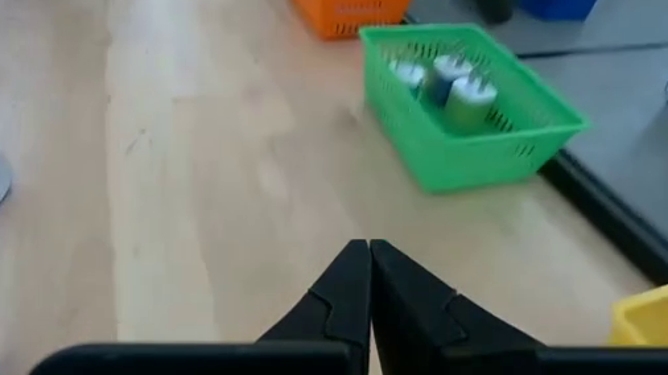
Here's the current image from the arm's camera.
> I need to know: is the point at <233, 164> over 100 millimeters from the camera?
yes
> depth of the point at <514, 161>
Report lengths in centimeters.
29.1
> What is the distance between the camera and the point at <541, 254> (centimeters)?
27.2
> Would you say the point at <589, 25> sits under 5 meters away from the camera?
yes
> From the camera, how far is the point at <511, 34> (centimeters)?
259.7
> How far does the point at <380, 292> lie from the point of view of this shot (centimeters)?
8.5
